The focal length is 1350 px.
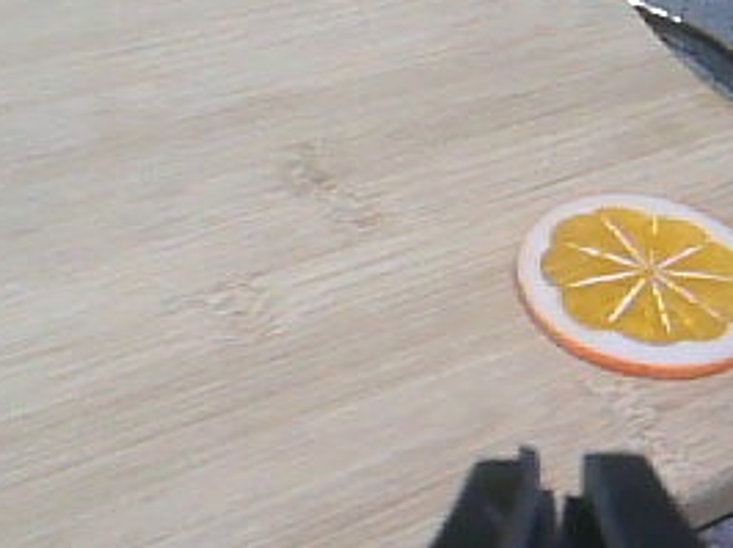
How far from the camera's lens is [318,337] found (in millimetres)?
288

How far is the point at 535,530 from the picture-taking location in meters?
0.109

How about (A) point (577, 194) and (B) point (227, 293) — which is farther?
(A) point (577, 194)

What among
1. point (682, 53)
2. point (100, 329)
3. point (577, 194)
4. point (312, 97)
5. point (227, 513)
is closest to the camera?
point (227, 513)

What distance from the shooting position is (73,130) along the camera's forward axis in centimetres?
33.7

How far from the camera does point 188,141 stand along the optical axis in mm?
335

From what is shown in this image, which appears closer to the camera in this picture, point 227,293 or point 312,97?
point 227,293

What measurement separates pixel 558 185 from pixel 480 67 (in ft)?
0.171

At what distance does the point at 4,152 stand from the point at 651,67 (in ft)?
0.549

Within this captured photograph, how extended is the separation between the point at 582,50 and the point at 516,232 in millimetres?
80

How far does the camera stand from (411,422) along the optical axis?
27.2cm

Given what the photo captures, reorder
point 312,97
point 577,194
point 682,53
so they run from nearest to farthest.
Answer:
point 577,194 → point 312,97 → point 682,53

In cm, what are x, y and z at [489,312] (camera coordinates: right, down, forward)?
(2.7, 0.8, 29.4)

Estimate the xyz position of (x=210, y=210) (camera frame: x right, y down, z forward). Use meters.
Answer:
(-0.035, -0.015, 0.317)

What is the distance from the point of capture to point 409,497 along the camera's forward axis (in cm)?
25.9

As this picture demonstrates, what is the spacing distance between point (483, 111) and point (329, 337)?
0.294 ft

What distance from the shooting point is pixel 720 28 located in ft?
1.342

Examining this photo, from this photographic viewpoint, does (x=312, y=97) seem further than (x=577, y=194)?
Yes

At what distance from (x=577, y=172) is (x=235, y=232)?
0.084 metres

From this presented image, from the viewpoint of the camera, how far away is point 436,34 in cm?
37.3

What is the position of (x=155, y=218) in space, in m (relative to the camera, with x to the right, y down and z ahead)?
(-0.047, -0.013, 0.315)

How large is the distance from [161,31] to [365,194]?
0.277 ft

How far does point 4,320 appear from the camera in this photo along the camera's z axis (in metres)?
0.291
